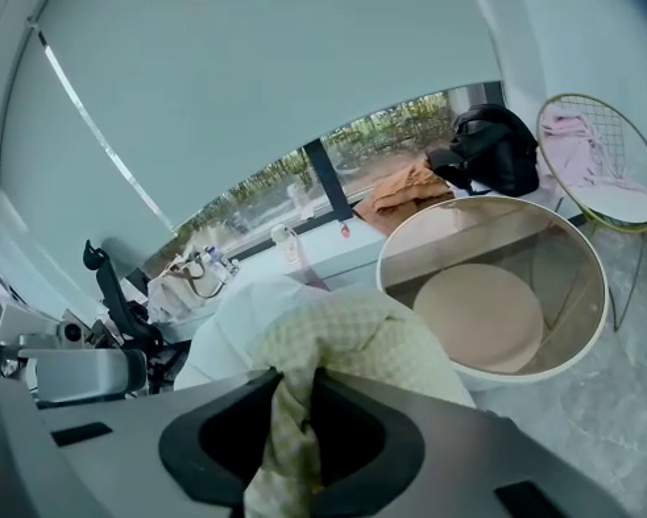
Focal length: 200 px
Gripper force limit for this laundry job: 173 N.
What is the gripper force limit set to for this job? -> 173 N
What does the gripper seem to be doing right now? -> Picking up or moving a checked cloth.
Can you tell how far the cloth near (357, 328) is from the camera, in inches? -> 4.2 inches
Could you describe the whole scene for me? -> A gripper holds a light checked fabric in a room with a long window partly covered by pale blinds. A round table with a see-through top stands nearby, and a black bag, an orange-brown cloth and a white bottle sit along the windowsill. An office chair is on the left, and a gold-rimmed chair with pink fabric on it is on the right.
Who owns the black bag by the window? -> The photo can't tell me that.
